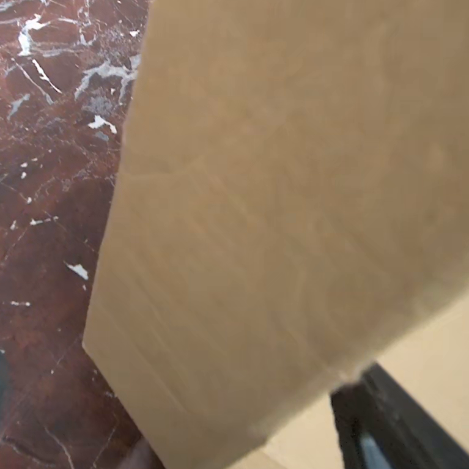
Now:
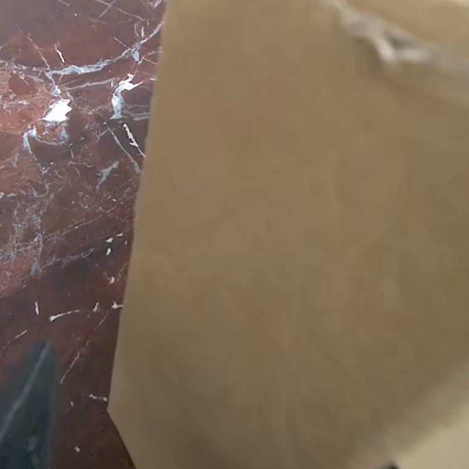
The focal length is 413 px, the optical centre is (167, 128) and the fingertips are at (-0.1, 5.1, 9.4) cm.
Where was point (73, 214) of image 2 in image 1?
out of view
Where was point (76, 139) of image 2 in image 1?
out of view
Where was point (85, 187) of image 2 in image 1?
out of view
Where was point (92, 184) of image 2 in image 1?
[3, 115]
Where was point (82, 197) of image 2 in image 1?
out of view
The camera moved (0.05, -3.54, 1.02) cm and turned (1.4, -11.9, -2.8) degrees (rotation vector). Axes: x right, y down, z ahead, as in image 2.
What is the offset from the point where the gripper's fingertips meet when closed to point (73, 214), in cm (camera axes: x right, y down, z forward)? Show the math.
Same point in image 1: out of view, so can't triangulate
Estimated depth ≈ 23.2 cm
Right of the camera ≈ -5.3 cm
Down from the camera ≈ 4.5 cm
Offset = (right, down, depth) − fingertips = (-5.3, 4.5, 23.2) − (-0.1, 5.1, 9.4) = (-5.2, -0.6, 13.8) cm
Between the fingers? no
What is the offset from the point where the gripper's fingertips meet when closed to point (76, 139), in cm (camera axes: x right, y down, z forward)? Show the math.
Same point in image 1: out of view, so can't triangulate
Estimated depth ≈ 26.4 cm
Right of the camera = (x − centre x) × depth / focal length = (76 − 167) × 26.4 / 413 = -5.8 cm
Down from the camera = (y − centre y) × depth / focal length = (139 − 128) × 26.4 / 413 = 0.7 cm
Offset = (right, down, depth) − fingertips = (-5.8, 0.7, 26.4) − (-0.1, 5.1, 9.4) = (-5.7, -4.4, 17.0) cm
Between the fingers? no
